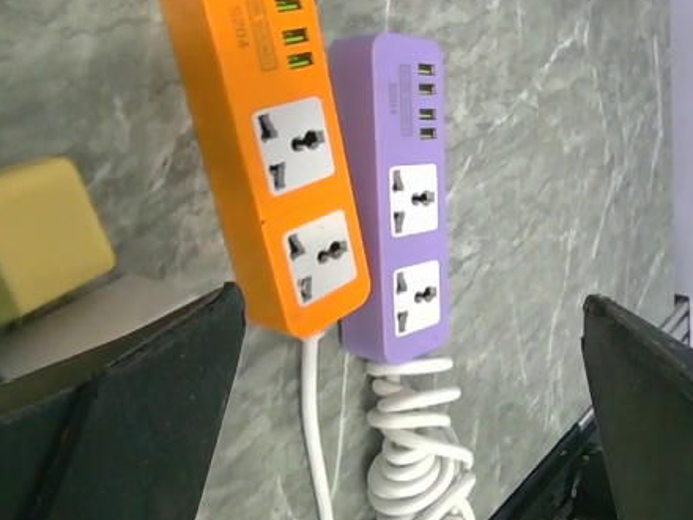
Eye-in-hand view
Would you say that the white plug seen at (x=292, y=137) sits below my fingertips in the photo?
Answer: No.
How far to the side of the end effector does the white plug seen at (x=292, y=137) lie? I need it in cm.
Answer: 5.3 cm left.
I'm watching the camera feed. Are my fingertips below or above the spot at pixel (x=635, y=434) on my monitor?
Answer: Above.
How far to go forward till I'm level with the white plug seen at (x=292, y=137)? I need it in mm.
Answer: 105 mm.
